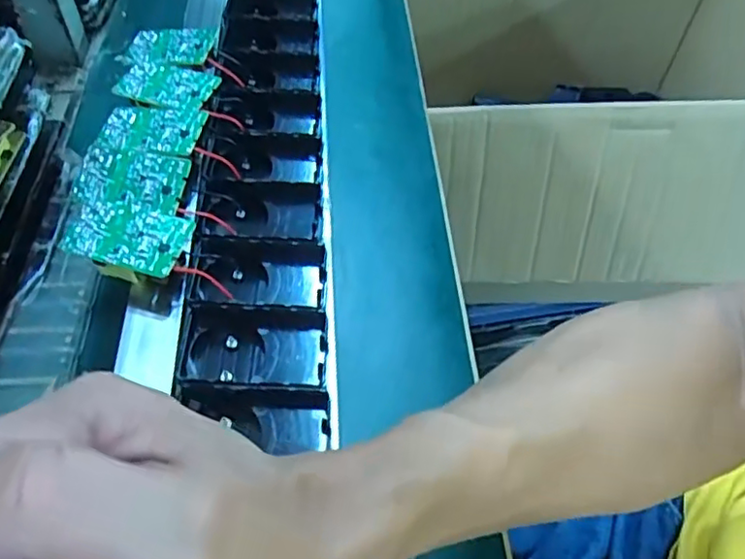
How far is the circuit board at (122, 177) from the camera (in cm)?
35.2
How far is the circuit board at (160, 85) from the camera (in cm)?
40.5
